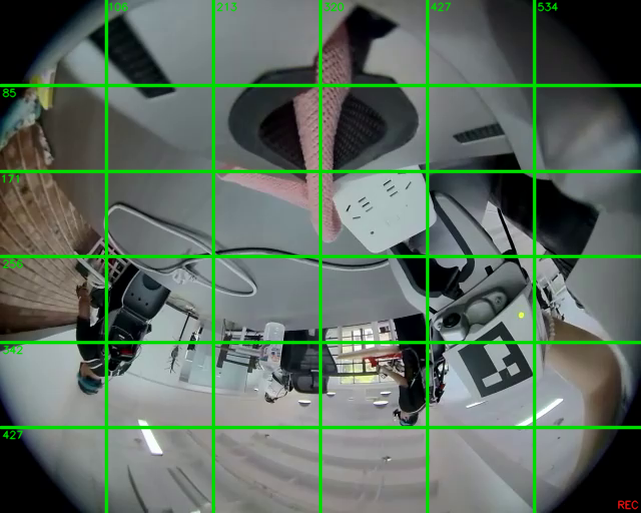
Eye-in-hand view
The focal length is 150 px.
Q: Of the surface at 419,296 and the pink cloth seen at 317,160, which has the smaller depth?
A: The pink cloth seen at 317,160.
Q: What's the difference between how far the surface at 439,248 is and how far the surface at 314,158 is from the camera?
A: 0.132 meters.
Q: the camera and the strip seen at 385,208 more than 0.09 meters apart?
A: Yes.
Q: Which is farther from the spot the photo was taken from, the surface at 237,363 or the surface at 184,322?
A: The surface at 237,363.
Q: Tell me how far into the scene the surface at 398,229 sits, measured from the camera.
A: 0.148 meters.
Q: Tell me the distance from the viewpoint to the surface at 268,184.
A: 0.116 meters.
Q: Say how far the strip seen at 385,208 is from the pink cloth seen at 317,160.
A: 0.083 meters.
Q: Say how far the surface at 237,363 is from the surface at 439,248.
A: 5.868 meters.
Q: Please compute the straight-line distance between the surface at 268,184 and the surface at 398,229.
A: 0.134 meters.
